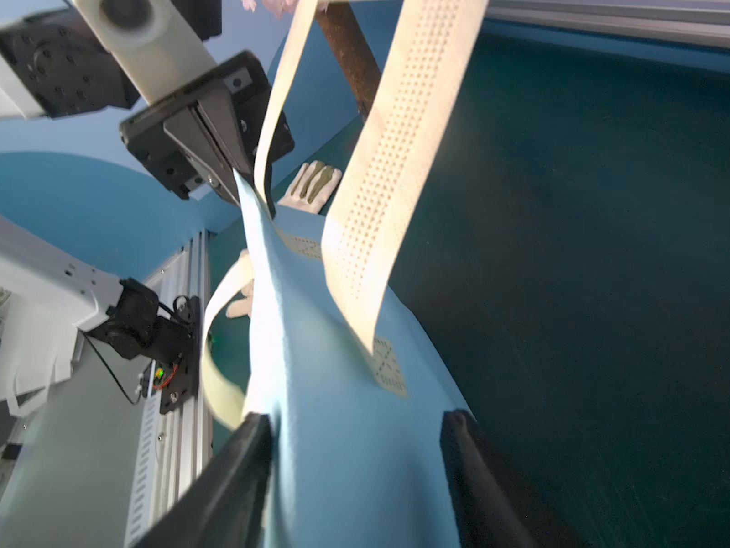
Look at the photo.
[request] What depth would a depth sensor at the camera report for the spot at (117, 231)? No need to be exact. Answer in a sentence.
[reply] Along the camera's viewing axis, the spot at (117, 231) is 699 mm out.
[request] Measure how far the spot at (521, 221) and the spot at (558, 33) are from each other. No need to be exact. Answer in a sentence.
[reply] The segment joining the spot at (521, 221) and the spot at (558, 33) has a length of 330 mm.
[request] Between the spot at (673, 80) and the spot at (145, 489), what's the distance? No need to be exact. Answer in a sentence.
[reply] In the real scene, the spot at (673, 80) and the spot at (145, 489) are separated by 826 mm, point to point.
